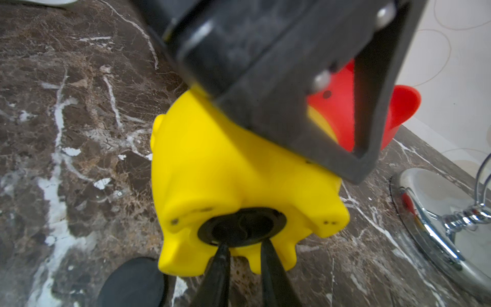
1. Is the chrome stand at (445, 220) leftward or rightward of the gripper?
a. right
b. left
a
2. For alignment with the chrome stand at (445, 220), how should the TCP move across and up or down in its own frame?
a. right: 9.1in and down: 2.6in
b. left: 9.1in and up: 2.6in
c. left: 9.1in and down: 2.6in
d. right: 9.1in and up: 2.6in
a
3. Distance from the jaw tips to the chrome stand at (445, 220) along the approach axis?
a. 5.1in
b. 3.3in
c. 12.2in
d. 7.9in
b
